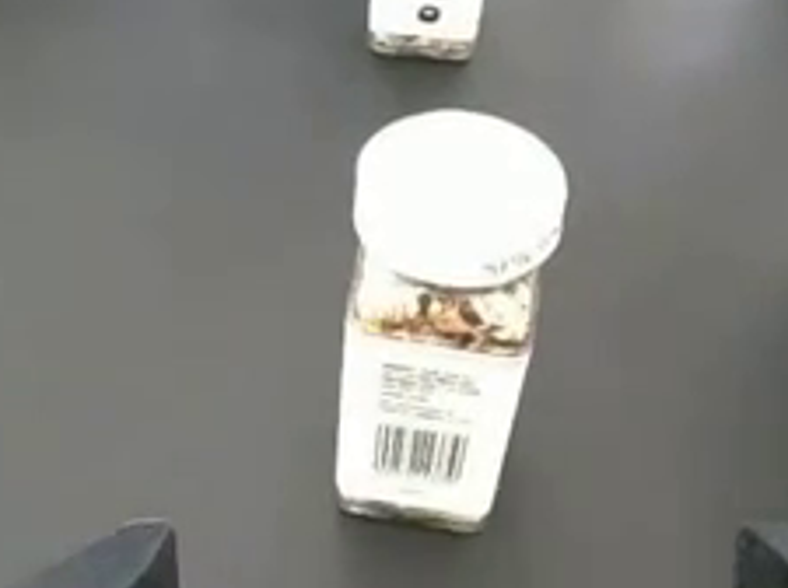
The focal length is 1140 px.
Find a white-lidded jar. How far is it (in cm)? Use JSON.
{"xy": [460, 176], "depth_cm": 24.5}
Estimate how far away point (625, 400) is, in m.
0.344
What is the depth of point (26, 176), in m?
0.394
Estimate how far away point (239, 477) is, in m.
0.318
